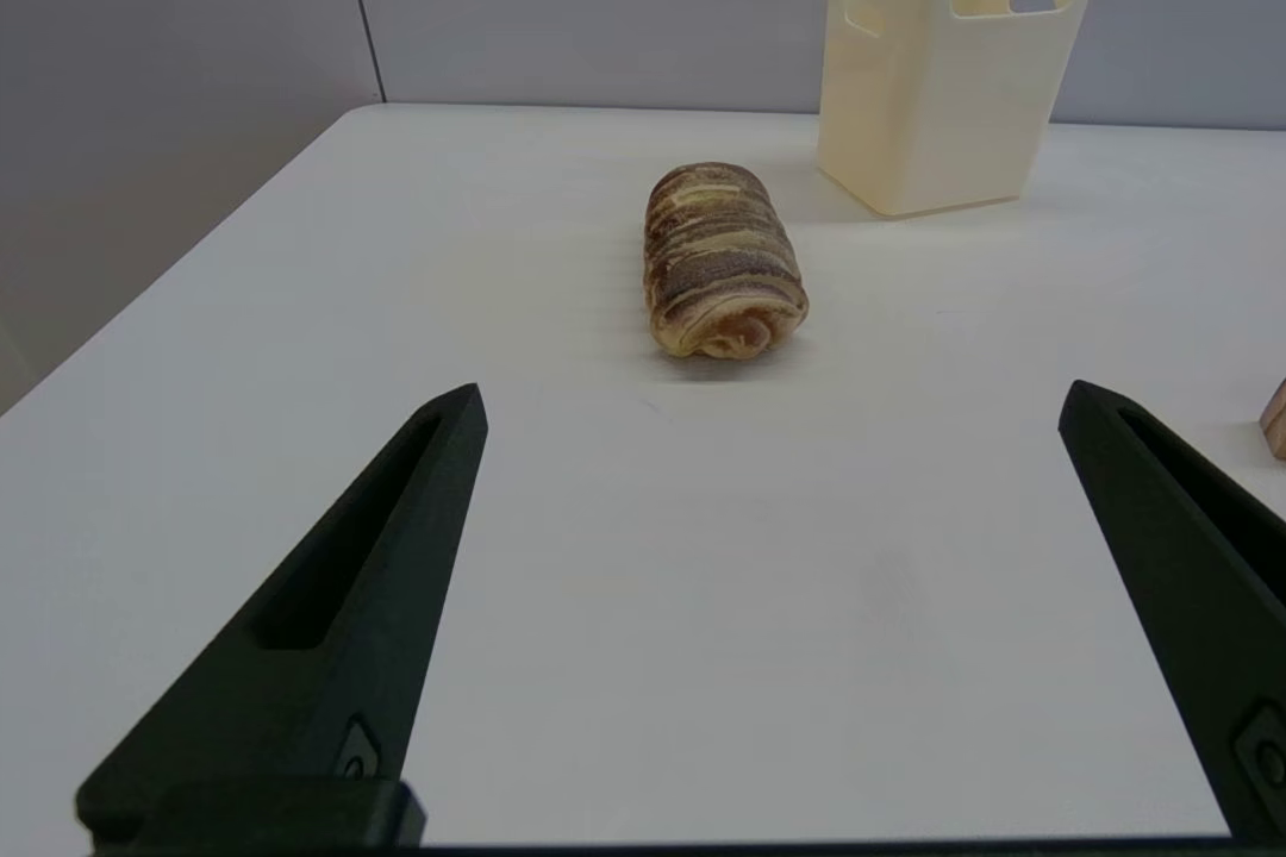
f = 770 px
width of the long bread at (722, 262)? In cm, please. Roughly 6.9 centimetres
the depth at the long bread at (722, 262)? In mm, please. Roughly 322 millimetres
